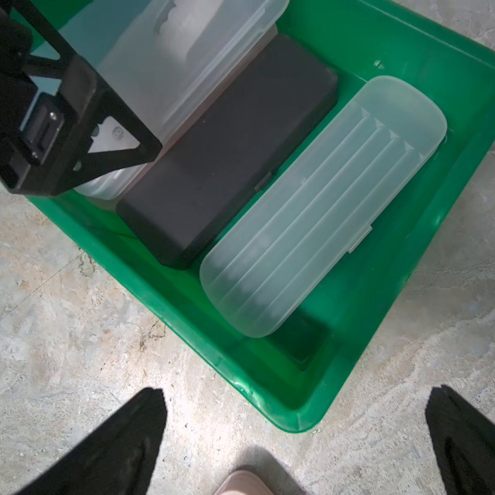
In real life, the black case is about 7.8 inches long.
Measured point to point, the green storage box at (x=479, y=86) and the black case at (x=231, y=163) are 7.1 inches apart.
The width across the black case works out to 2.9 inches.
